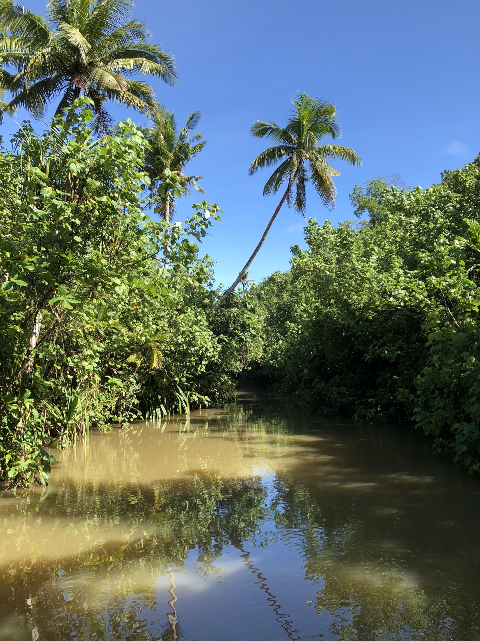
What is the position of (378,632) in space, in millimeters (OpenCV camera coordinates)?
(894, 2004, 2941)

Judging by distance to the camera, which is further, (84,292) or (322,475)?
(322,475)

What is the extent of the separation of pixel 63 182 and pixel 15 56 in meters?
10.9

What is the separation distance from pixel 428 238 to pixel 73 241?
8445 mm

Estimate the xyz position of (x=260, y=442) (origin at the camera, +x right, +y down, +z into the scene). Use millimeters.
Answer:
(465, 2725, 10188)

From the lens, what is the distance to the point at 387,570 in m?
3.79

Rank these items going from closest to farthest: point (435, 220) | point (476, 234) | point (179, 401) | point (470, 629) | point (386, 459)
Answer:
1. point (470, 629)
2. point (476, 234)
3. point (386, 459)
4. point (435, 220)
5. point (179, 401)

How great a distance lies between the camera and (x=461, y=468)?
6.89 metres

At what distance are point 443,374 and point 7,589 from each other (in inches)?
227

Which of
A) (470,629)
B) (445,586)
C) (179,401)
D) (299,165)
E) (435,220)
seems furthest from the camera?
(299,165)

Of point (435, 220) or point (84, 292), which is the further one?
point (435, 220)

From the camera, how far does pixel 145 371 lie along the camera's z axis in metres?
14.2

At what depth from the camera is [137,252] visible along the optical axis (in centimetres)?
585

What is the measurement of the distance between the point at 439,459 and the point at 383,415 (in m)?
4.91

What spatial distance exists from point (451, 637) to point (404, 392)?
6.81 metres

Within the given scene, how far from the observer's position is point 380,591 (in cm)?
344

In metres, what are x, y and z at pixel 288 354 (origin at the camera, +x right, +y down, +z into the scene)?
(2.01, 1.41, 18.81)

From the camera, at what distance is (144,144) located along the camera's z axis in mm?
5539

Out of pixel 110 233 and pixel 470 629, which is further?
pixel 110 233

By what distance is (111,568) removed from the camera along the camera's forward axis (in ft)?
13.2

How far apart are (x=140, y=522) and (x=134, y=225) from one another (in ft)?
11.5

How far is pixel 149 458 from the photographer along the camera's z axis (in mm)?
8844

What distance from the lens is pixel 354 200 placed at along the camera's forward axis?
2938cm
